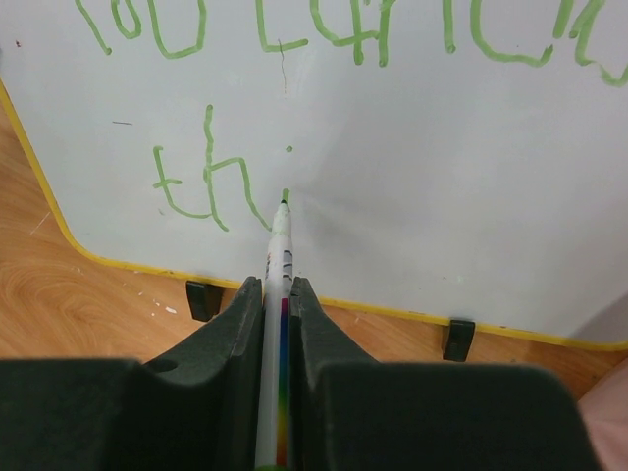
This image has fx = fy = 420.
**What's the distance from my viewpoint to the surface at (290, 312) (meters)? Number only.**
0.114

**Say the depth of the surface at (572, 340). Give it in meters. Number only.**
0.233

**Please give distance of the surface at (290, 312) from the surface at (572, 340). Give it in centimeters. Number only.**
19.2

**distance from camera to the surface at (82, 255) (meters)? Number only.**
0.309

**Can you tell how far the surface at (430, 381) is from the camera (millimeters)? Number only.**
34

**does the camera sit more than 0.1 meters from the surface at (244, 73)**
Yes

